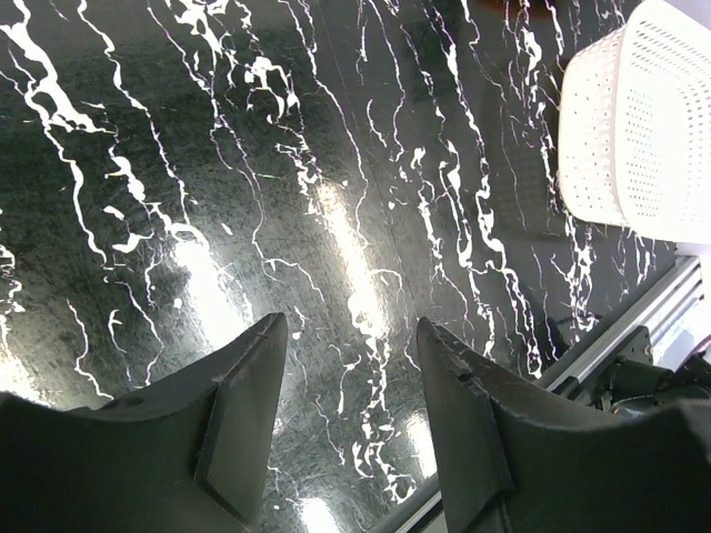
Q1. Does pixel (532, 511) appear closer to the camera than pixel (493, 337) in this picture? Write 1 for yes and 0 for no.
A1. 1

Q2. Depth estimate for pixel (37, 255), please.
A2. 242 millimetres from the camera.

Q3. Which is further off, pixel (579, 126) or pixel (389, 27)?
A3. It would be pixel (579, 126).

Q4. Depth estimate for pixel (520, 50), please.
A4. Maybe 454 millimetres.

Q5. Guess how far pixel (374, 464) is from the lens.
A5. It's 379 millimetres away.

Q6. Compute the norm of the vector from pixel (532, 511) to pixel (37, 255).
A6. ~278 millimetres

